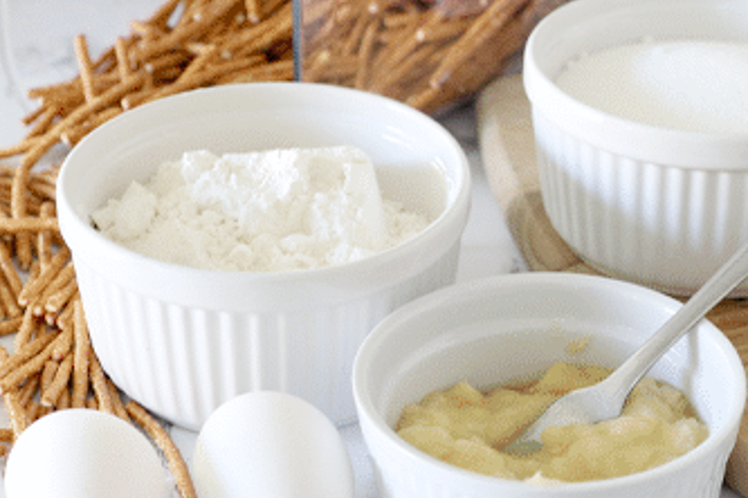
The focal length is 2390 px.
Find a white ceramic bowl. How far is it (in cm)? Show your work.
Pixel: (250, 308)
Edge pixels: (88, 321), (466, 160)
Size in the image = sqrt((466 - 88)^2 + (321 - 160)^2) = 411 px
Actual size ≈ 12.2 cm
Depth = focal length * actual size / size in the image = 2390 * 12.2 / 411 = 70.9 cm
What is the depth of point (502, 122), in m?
0.87
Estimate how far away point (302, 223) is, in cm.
72.7
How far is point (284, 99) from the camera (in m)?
0.77
